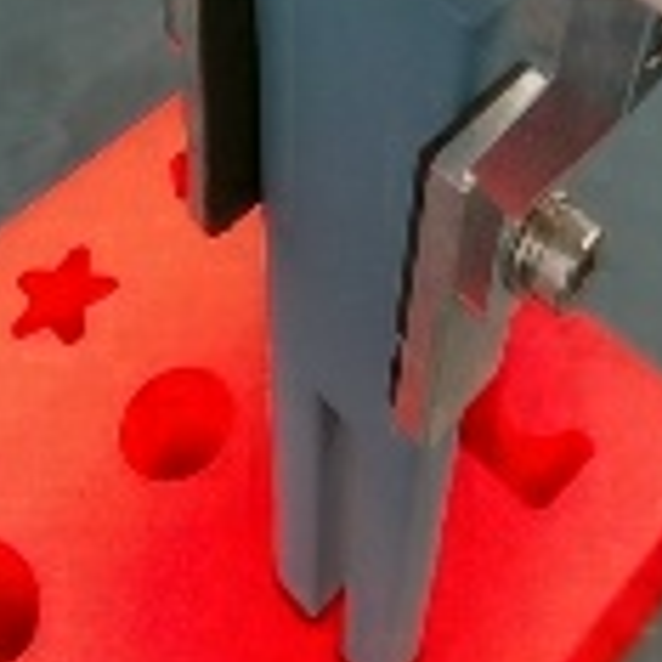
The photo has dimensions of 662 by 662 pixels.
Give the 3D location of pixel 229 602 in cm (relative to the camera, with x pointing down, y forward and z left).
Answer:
(5.6, 23.9, 2.8)

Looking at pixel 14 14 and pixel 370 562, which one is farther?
pixel 14 14

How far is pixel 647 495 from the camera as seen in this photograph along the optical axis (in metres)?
0.251

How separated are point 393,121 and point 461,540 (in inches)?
5.45

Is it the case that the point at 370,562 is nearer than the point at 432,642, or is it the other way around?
the point at 370,562

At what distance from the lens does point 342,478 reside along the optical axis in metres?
0.198

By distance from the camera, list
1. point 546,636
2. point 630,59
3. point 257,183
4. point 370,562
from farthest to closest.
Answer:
1. point 546,636
2. point 370,562
3. point 257,183
4. point 630,59

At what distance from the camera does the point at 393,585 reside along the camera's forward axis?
0.184 meters

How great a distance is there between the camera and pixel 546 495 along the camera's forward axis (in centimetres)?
27.5

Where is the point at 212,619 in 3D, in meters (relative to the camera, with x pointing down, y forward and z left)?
(0.059, 0.237, 0.033)

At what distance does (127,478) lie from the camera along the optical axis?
0.265 meters

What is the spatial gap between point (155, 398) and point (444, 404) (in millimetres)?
175

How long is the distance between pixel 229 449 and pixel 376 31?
0.162 metres

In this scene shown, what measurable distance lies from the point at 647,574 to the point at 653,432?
1.24 inches

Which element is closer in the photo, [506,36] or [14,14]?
[506,36]

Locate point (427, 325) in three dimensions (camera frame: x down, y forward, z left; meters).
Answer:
(0.000, 0.122, -0.013)

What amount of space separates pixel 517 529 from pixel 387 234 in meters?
0.127

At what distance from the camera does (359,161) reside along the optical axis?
0.447ft

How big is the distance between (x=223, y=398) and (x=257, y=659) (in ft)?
0.253

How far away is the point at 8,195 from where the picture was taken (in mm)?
391

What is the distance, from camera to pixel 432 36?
11.5 centimetres

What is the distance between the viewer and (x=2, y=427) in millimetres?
279

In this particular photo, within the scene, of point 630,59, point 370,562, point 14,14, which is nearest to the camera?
point 630,59
